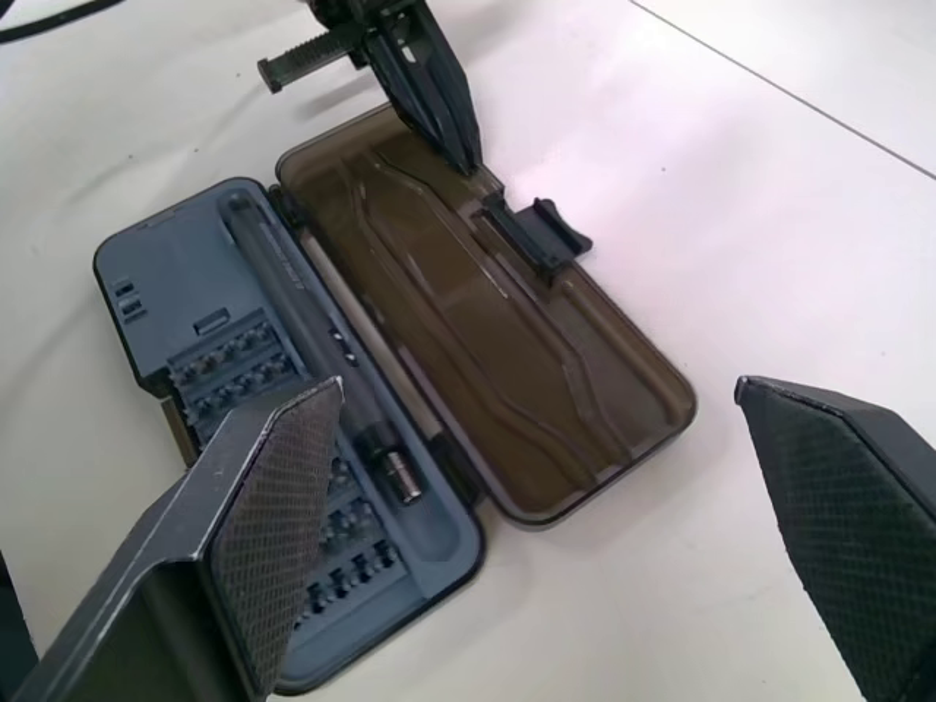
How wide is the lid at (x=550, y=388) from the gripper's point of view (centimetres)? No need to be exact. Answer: 9
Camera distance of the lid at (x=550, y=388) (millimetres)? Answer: 209
